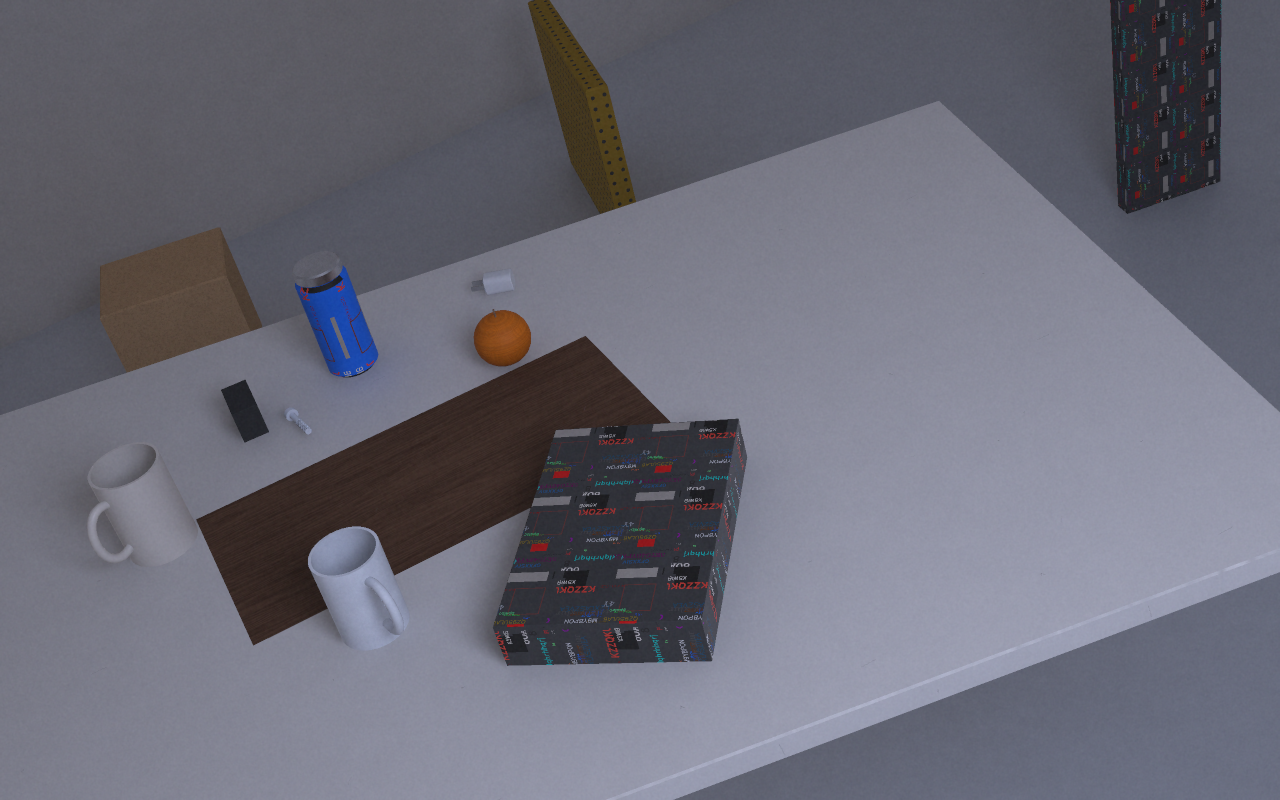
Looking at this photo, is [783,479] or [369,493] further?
[369,493]

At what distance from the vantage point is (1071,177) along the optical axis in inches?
139.89

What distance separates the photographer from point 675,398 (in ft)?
5.778

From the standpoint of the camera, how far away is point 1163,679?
7.891ft

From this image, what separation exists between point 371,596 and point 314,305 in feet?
1.565

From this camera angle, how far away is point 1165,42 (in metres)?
3.183

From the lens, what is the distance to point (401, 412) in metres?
1.852

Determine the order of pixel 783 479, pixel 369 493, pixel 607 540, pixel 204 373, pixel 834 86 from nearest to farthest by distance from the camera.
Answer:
pixel 607 540 → pixel 783 479 → pixel 369 493 → pixel 204 373 → pixel 834 86

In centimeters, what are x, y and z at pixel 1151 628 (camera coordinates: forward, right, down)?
(248.8, 79.5, 35.5)

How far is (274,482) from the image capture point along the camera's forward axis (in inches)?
70.68

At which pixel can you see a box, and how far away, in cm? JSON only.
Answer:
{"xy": [244, 411], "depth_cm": 185.0}

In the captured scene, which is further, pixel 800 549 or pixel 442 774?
pixel 800 549

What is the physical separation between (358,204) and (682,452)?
2.749m

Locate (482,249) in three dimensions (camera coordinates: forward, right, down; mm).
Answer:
(3853, -379, -362)

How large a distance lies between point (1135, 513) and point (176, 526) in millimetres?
982

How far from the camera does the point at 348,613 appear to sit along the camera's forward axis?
4.976 ft

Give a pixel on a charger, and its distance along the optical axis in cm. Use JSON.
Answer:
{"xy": [495, 282], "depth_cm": 199.8}

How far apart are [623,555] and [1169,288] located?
2.007 metres

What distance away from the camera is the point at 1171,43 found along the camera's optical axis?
3.188m
